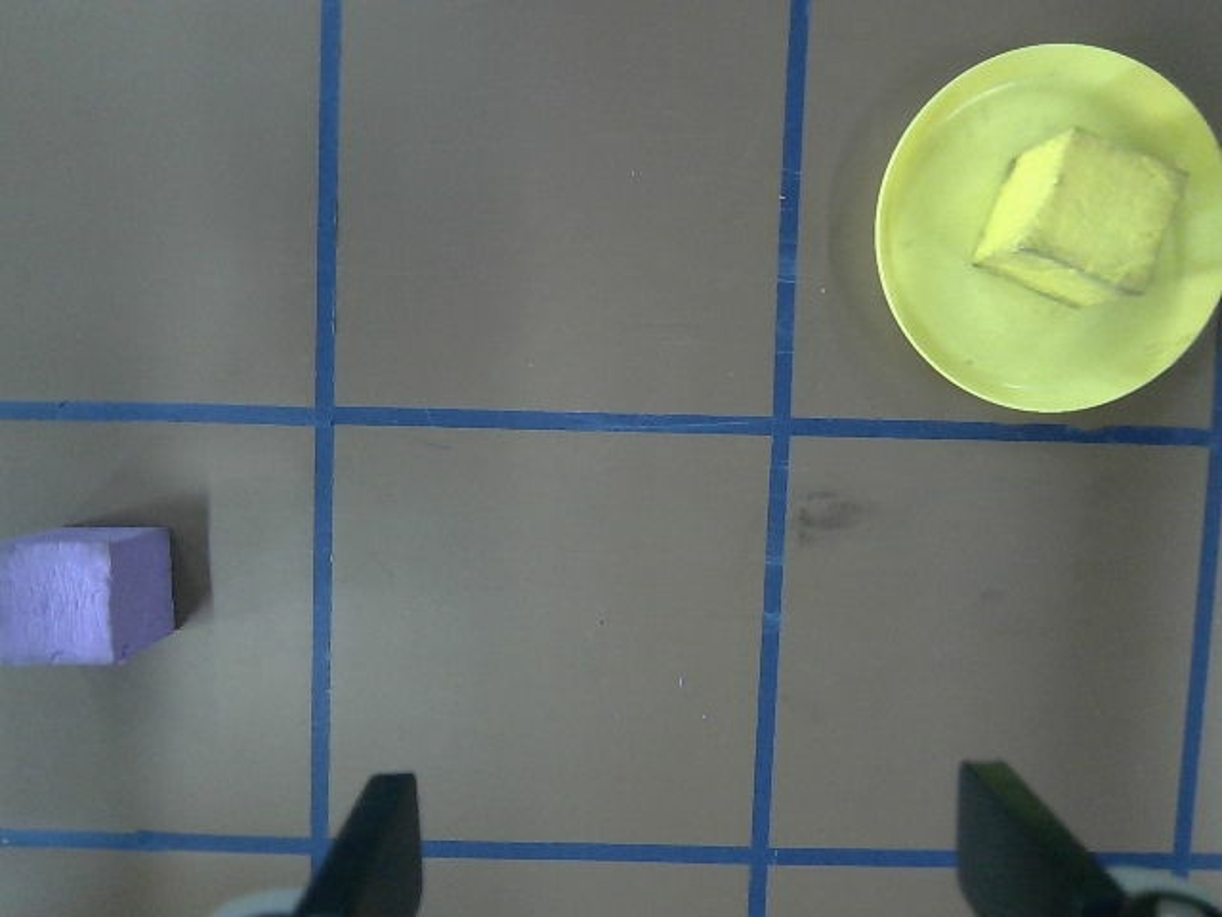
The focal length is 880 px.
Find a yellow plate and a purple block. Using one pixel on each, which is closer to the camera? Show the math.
Yellow plate: at (1024, 352), depth ≈ 46.4 cm
Purple block: at (86, 600), depth ≈ 42.0 cm
Depths: 42.0 < 46.4
Closer: purple block
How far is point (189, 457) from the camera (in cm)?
47.0
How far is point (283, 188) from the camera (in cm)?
45.8
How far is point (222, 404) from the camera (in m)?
0.467
